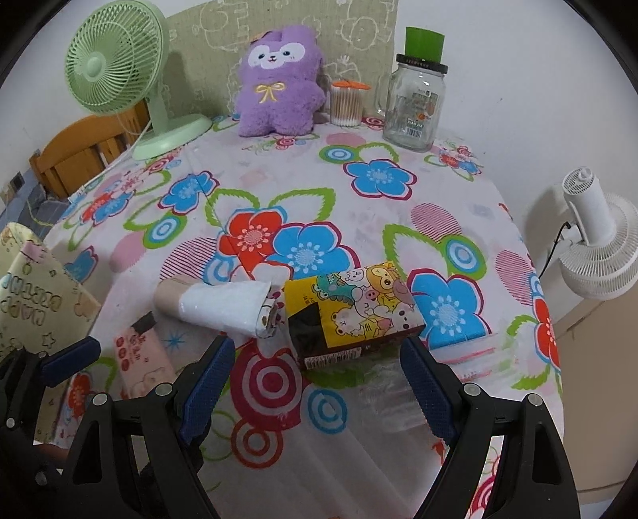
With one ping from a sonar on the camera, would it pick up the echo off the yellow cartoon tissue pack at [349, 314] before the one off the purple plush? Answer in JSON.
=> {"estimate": "yes"}
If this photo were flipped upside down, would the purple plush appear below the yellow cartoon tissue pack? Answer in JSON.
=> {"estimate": "yes"}
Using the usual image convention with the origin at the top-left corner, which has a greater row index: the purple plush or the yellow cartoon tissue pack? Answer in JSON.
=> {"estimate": "the yellow cartoon tissue pack"}
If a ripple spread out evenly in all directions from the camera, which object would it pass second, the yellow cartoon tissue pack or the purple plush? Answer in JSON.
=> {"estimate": "the purple plush"}
